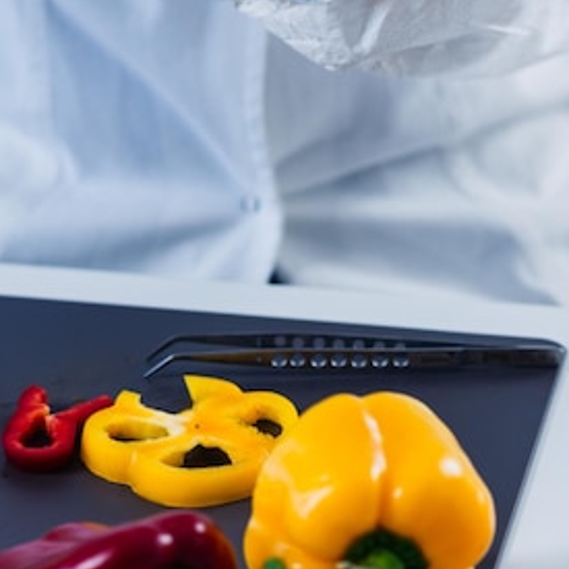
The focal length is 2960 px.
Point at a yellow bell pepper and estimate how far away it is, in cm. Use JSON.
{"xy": [371, 522], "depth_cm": 95.2}
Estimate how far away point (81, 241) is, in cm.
138.3
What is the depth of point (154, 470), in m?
1.06
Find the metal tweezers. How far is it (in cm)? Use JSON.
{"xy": [350, 350], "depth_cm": 115.0}
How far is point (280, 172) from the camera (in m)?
1.38
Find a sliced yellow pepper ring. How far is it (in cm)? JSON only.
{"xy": [187, 443], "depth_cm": 107.9}
